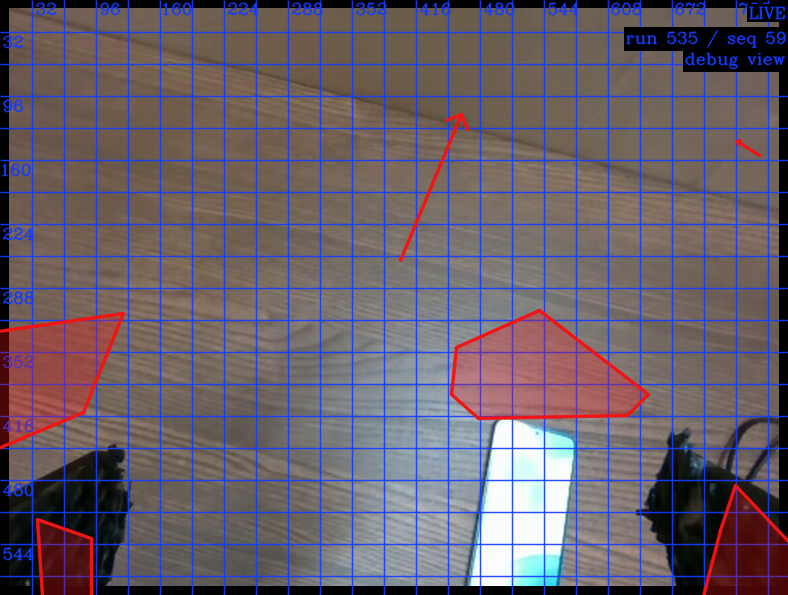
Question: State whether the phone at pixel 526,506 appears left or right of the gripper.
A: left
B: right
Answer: B: right

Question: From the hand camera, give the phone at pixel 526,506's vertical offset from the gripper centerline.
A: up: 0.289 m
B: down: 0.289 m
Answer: B: down: 0.289 m

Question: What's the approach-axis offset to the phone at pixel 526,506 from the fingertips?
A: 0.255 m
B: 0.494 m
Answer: A: 0.255 m

